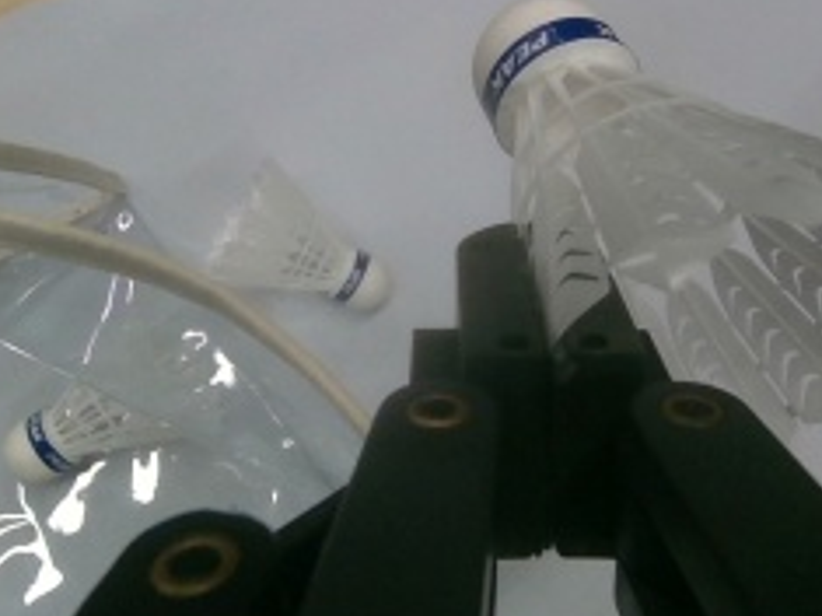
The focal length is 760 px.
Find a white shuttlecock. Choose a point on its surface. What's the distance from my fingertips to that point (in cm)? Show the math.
Where the fingertips would meet: at (513, 291), depth ≈ 11.4 cm
White shuttlecock: at (78, 428), depth ≈ 28.9 cm
Ahead = object depth − fingertip depth = 28.9 − 11.4 = 17.5 cm
Right of the fingertips ≈ -15.1 cm
Down from the fingertips ≈ 6.4 cm
Straight-line distance = √(ahead² + right² + down²) = √(17.5² + (-15.1)² + 6.4²) = 24.0 cm
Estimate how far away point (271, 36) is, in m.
0.403
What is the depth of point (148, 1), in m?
0.391
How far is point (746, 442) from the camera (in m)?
0.066
